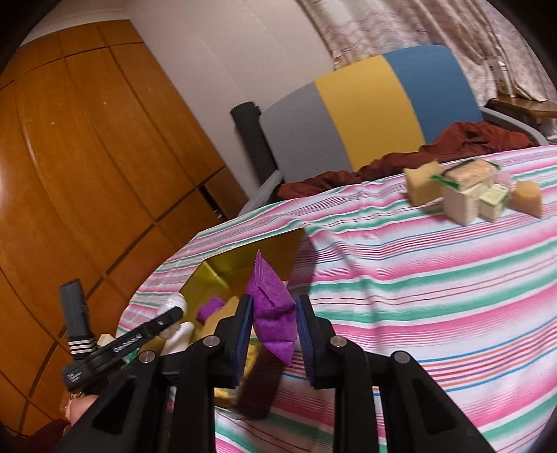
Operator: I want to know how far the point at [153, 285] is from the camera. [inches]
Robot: 28.7 inches.
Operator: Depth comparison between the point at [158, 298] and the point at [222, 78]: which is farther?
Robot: The point at [222, 78].
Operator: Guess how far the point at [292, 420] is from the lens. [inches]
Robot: 6.0 inches.
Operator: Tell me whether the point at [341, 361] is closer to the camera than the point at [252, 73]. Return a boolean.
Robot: True
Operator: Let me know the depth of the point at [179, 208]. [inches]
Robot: 44.3 inches.
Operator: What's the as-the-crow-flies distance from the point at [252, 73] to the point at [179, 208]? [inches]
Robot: 37.5 inches.
